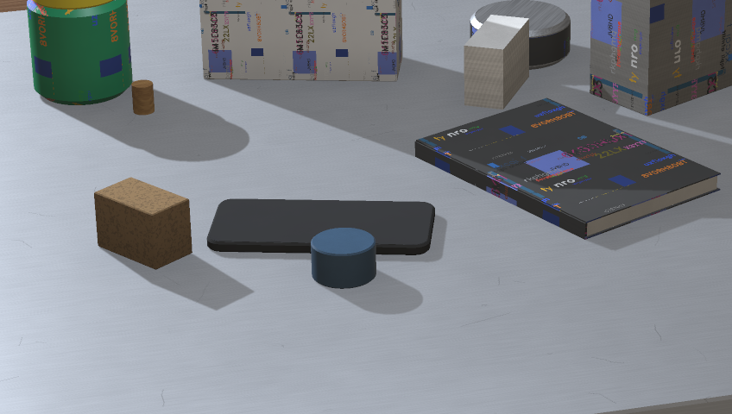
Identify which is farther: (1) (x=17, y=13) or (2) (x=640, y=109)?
(1) (x=17, y=13)

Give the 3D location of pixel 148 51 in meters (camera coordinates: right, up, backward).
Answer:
(-0.188, 0.135, -2.124)

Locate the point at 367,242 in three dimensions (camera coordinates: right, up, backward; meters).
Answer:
(0.001, -0.025, -1.699)

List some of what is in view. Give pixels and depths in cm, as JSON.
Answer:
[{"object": "block", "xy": [496, 61], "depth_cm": 196.8}, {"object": "box", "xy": [143, 222], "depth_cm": 172.0}]

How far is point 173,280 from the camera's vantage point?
171.3 cm

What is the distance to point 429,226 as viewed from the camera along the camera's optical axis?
69.49 inches

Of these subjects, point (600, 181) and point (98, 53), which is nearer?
point (600, 181)

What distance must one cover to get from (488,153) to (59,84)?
14.66 inches

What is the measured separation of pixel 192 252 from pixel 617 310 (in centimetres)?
31.2

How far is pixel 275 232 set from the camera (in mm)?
1762

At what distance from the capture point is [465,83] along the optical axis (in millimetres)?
1985

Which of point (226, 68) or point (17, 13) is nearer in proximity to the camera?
point (226, 68)

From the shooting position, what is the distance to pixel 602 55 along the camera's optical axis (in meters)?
1.984

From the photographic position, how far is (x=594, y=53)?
1991 mm

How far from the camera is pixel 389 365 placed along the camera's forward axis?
5.222 feet

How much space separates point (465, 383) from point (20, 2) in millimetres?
2942

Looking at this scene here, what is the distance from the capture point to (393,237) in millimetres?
1749

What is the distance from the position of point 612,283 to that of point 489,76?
13.06 inches
